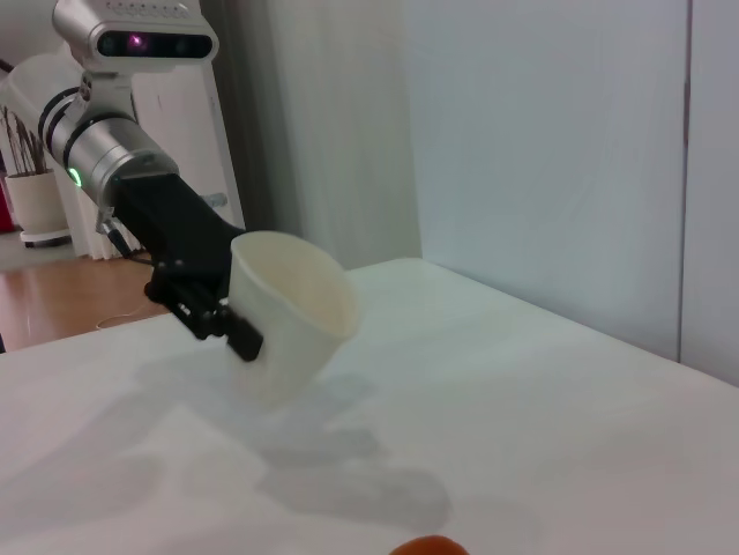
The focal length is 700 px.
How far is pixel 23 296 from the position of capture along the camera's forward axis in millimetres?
3335

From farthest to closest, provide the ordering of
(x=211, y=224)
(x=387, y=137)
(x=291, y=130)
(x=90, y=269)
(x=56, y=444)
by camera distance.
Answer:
(x=90, y=269), (x=291, y=130), (x=387, y=137), (x=56, y=444), (x=211, y=224)

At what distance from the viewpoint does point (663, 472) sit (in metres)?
0.468

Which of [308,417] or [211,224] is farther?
[308,417]

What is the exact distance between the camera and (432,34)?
0.849 meters

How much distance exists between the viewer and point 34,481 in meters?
0.519

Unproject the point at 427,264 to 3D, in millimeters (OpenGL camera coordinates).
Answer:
(70, 21, -963)

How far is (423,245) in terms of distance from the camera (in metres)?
0.983

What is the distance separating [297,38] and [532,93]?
4.149ft

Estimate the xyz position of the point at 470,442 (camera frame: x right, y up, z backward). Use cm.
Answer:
(6.9, -12.1, -52.1)

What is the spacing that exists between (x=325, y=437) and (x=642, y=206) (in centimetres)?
34.4

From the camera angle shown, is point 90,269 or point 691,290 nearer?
point 691,290

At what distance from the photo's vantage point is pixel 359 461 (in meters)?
0.508

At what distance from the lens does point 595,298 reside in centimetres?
70.6

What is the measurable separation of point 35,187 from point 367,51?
10.743 feet

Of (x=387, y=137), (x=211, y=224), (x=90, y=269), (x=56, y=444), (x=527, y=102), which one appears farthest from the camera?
(x=90, y=269)

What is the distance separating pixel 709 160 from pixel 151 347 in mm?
566

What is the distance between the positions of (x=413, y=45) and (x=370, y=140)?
72.5cm

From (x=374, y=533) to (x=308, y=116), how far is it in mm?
1587

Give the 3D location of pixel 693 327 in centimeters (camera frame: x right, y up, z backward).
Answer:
(27.3, -4.1, -60.8)

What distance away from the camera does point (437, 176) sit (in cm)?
91.0

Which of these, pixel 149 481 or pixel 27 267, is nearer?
pixel 149 481

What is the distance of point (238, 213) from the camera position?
216.5 cm
